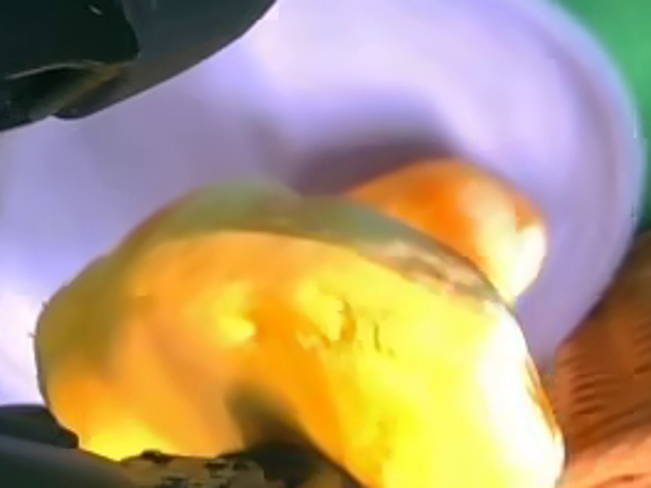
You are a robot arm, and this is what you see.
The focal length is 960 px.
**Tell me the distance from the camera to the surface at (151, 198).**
245 mm

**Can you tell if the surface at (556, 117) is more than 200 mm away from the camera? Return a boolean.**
true

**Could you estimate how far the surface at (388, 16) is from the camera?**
227 mm

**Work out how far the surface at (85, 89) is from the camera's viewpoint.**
93 mm

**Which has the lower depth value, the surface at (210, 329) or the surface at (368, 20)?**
the surface at (210, 329)

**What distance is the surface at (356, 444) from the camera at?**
141 mm

